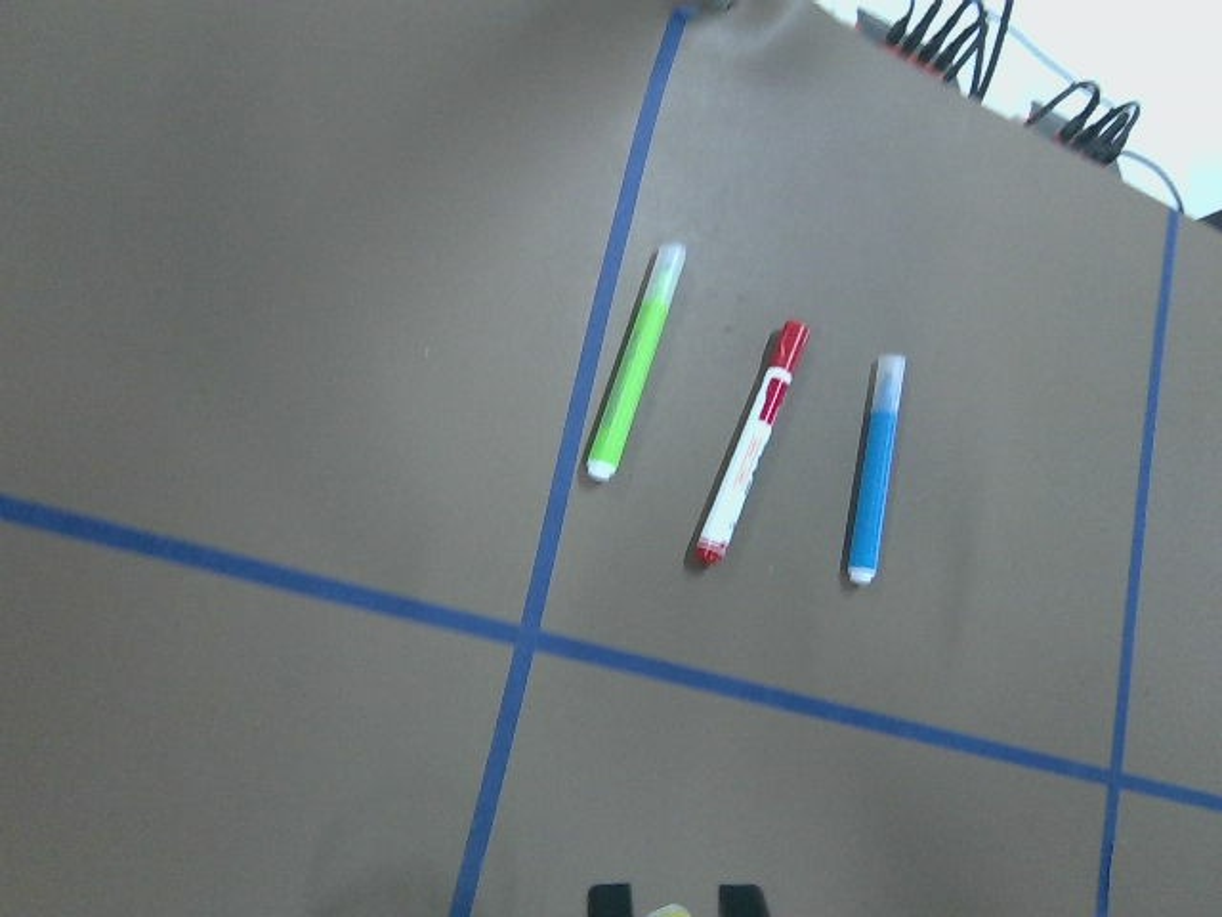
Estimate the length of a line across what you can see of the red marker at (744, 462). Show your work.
Physical span ≈ 15.1 cm
Endpoints: (705, 564), (799, 322)
Apparent span = sqrt((799 - 705)^2 + (564 - 322)^2) = 260 px
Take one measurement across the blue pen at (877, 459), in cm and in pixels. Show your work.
Physical span ≈ 14.0 cm
Endpoints: (860, 585), (893, 354)
Apparent span = sqrt((893 - 860)^2 + (585 - 354)^2) = 233 px
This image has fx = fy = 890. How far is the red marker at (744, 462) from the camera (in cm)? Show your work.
Depth = focal length * physical span / apparent span = 890 * 15.1 / 260 = 51.7 cm
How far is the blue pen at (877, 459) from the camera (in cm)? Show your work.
Depth = focal length * physical span / apparent span = 890 * 14.0 / 233 = 53.5 cm
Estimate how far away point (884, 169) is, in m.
0.558
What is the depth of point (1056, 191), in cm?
60.9
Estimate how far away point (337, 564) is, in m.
0.411
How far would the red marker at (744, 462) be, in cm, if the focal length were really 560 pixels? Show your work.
Depth = focal length * physical span / apparent span = 560 * 15.1 / 260 = 32.5 cm
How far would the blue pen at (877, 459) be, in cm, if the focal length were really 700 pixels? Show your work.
Depth = focal length * physical span / apparent span = 700 * 14.0 / 233 = 42.1 cm
